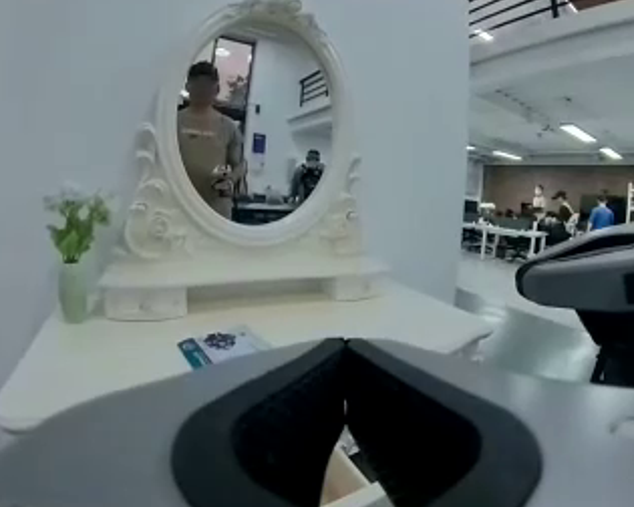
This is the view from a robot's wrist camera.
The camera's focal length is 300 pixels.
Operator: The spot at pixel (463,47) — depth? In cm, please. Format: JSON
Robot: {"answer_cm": 109.8}
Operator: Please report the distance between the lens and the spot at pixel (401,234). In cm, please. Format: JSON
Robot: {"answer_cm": 109.4}
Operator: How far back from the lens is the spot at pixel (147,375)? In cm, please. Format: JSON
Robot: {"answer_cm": 47.8}
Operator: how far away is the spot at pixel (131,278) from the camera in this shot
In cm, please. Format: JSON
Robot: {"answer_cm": 63.6}
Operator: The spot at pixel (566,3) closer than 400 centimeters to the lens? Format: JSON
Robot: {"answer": true}
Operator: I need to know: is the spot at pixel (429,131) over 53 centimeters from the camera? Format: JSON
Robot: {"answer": true}
